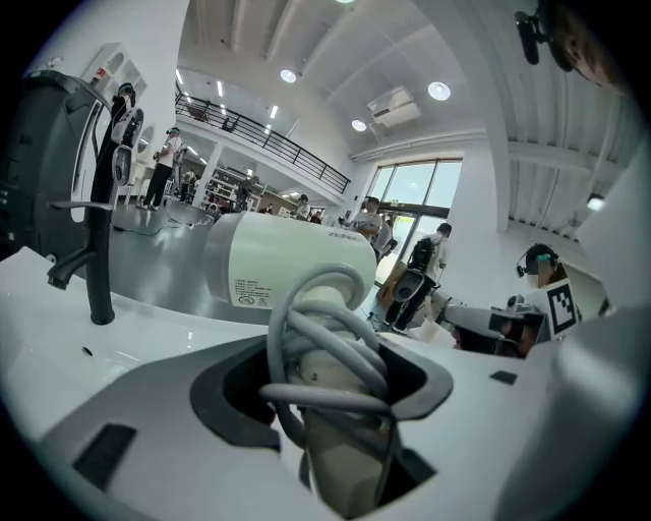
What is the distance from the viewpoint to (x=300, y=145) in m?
5.120

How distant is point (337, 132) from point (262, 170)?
11.349ft

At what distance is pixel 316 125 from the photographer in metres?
4.981

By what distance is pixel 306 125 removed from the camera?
487.4cm

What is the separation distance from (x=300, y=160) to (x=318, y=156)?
850 millimetres

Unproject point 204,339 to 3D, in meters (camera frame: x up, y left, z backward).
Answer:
(-0.143, 0.210, -0.210)

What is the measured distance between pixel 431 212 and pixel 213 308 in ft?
15.646

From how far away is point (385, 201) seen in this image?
15.822 feet

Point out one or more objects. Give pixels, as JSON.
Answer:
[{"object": "barrel", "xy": [286, 268]}, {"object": "cord-wrapped handle", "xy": [331, 382]}]

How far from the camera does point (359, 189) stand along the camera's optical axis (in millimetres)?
5644

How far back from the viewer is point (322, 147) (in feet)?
17.911

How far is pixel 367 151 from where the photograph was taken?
5.036 meters

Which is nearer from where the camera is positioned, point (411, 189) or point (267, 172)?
point (411, 189)

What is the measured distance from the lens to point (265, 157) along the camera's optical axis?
4481 millimetres

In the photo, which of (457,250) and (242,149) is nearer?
(457,250)

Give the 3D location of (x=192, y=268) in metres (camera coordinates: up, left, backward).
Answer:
(-0.089, 1.208, -1.151)

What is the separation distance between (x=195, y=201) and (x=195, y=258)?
410.8cm

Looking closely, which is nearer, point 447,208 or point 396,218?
point 447,208
